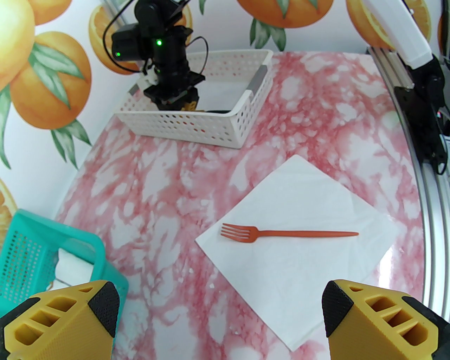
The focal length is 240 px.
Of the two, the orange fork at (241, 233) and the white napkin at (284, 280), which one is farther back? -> the orange fork
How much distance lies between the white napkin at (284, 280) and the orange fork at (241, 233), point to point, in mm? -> 85 mm
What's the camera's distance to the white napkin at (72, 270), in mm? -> 322 mm
